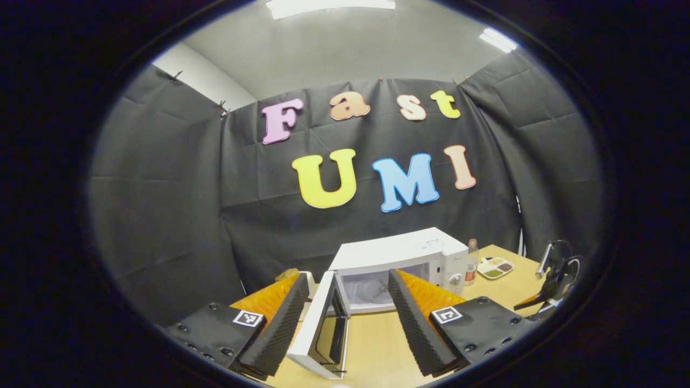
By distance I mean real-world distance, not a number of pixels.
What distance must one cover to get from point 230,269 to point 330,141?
1003mm

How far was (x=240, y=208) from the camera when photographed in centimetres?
81.6

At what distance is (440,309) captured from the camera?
0.069 metres

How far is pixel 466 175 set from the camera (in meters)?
0.881

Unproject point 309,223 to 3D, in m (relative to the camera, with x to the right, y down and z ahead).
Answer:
(-0.182, 0.154, 0.857)

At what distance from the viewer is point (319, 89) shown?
1.017 meters

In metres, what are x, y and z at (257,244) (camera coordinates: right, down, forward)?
(-0.469, 0.294, 0.809)

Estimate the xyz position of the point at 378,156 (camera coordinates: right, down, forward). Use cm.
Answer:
(18.9, -26.1, 93.4)

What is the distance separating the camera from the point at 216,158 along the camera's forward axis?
808 millimetres

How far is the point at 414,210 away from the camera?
89.0 cm

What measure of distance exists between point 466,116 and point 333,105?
101.2cm

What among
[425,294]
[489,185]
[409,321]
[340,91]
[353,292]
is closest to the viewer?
[409,321]

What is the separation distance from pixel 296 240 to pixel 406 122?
3.372 feet

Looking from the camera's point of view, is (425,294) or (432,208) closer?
(425,294)

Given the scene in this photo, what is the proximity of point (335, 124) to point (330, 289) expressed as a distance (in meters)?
0.962

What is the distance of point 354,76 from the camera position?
2043mm

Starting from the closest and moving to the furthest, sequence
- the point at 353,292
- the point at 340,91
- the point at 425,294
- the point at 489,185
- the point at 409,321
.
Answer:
the point at 409,321
the point at 425,294
the point at 353,292
the point at 489,185
the point at 340,91

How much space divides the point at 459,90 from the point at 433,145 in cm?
81.3

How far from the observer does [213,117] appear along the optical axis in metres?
0.811

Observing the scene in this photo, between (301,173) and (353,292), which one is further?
(301,173)

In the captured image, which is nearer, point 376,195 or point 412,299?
point 412,299

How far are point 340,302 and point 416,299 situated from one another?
1.590 feet

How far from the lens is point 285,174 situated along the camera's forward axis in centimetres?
89.4
